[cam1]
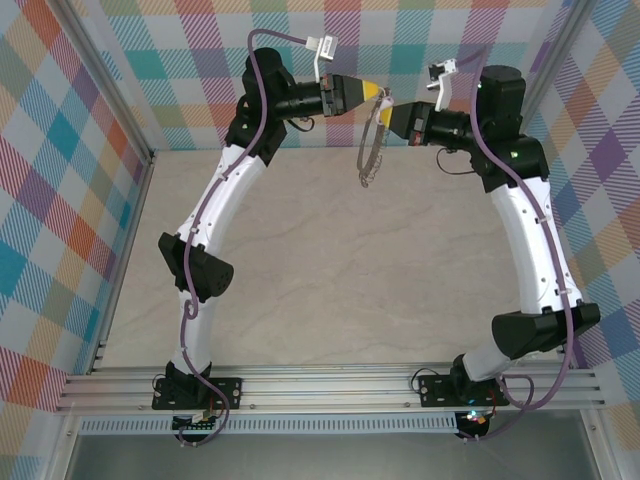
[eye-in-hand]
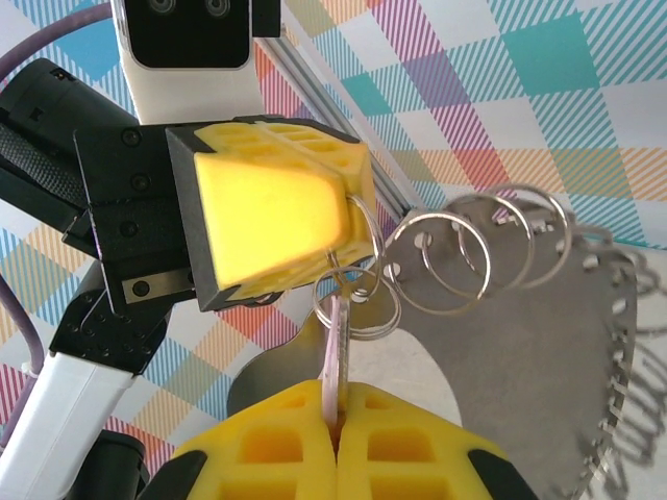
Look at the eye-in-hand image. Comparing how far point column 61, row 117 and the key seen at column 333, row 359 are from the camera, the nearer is the key seen at column 333, row 359.
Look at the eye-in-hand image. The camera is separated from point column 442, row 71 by 577 millimeters.
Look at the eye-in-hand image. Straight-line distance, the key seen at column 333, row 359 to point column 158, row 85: 119 millimeters.
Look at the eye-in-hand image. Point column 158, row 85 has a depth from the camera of 141 millimeters.
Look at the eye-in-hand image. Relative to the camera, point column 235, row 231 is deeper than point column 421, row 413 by 23 millimeters.
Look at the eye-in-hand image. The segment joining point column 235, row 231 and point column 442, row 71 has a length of 571 millimeters.
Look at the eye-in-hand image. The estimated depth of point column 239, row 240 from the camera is 98 millimeters.
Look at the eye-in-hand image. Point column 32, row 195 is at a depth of 207 millimeters.
